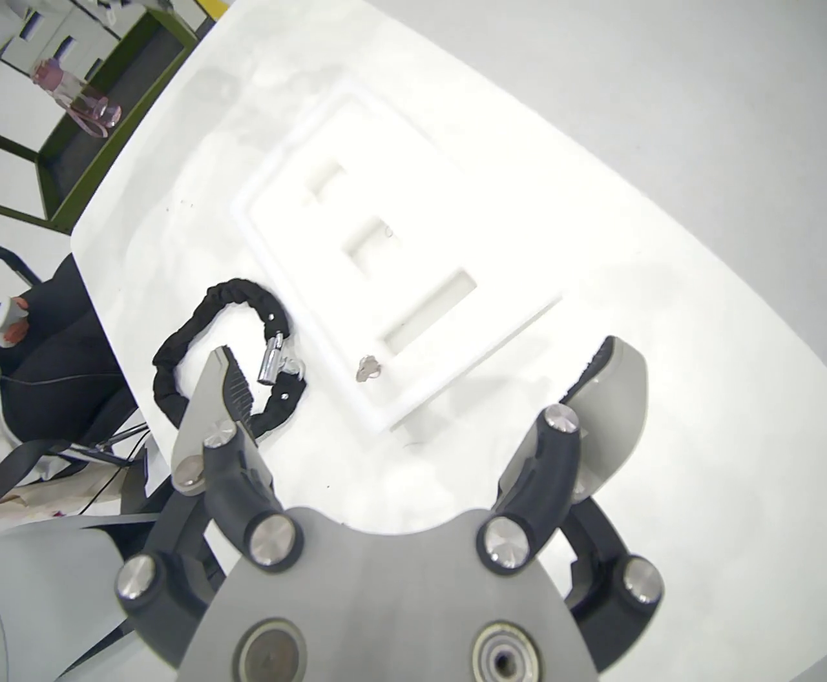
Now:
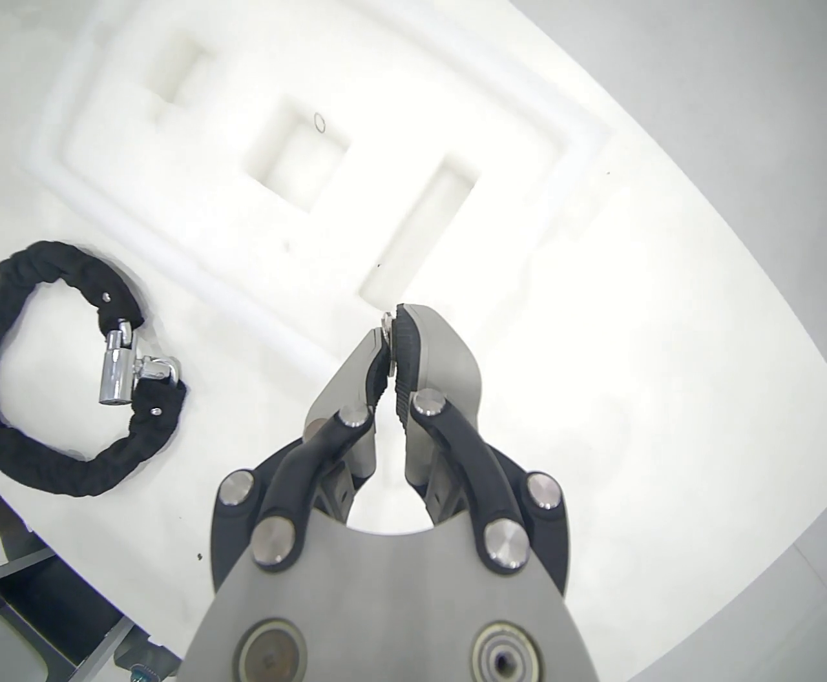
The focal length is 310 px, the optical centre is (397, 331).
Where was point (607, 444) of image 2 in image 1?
[635, 485]
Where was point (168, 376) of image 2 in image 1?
[297, 373]
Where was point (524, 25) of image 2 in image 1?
[567, 144]
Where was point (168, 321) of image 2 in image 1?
[301, 337]
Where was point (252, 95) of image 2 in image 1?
[377, 200]
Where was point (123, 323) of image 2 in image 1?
[278, 333]
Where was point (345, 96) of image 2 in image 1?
[434, 200]
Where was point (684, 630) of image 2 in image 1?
out of view
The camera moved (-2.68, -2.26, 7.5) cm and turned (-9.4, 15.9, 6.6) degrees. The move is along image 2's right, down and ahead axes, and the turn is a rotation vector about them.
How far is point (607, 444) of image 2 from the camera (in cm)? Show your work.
Match in image 1: (635, 485)
Lens distortion: too large to triangulate
Depth by eye ≈ 22.2 cm
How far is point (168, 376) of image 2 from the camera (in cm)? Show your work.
Match in image 1: (297, 373)
Lens distortion: small
Without the rotation = (297, 373) rotated by (9.4, -15.9, -6.6) degrees = (195, 342)
Parallax in y = 342 - 376 = -34 px
Pixels from centre = 342 - 331 = 11 px
Depth = (focal length * move down - pixels from centre * move ahead) / parallax = (310 * (-2.26) - 11 * 7.5) / (-34) = (-700.6 - 82.5) / (-34) = -783.1 / (-34) = 23.0 cm
